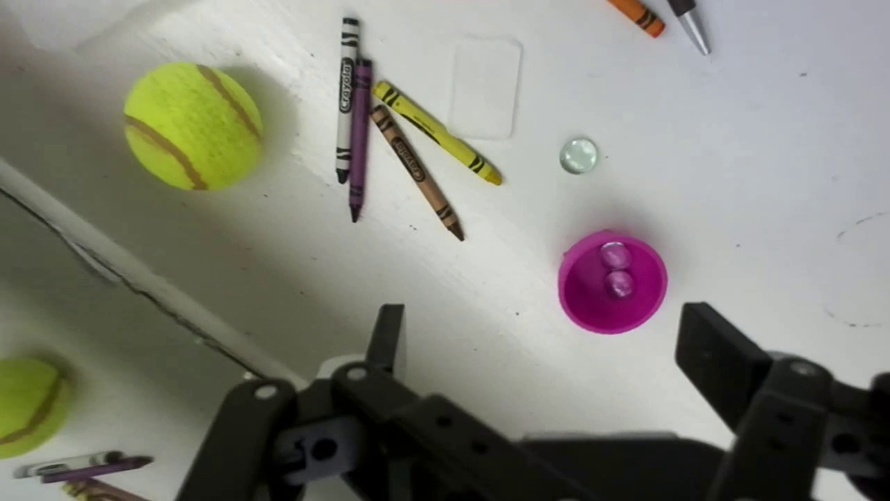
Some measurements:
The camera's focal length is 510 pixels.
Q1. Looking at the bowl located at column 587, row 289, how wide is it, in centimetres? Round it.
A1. Roughly 6cm.

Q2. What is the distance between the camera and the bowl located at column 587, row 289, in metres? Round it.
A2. 0.31m, roughly.

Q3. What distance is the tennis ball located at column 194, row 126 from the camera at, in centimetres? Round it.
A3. The depth is 24cm.

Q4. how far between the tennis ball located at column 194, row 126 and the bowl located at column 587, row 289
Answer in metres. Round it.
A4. Straight line: 0.23m.

